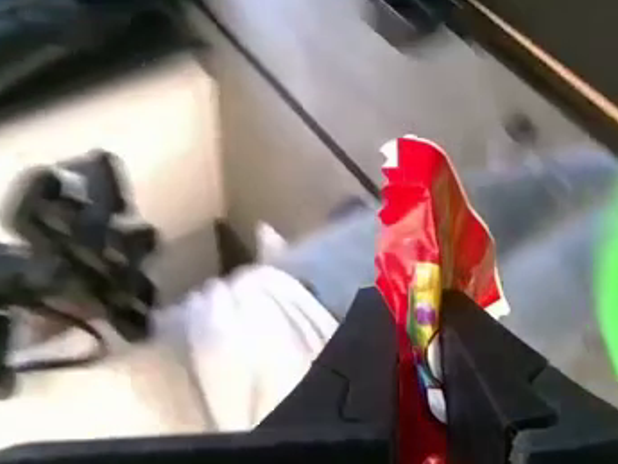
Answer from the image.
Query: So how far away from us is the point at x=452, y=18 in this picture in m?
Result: 0.37 metres
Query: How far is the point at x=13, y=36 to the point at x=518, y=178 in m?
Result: 0.73 metres
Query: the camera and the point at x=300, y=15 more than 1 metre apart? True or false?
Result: True
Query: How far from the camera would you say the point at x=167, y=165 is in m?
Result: 3.29 metres
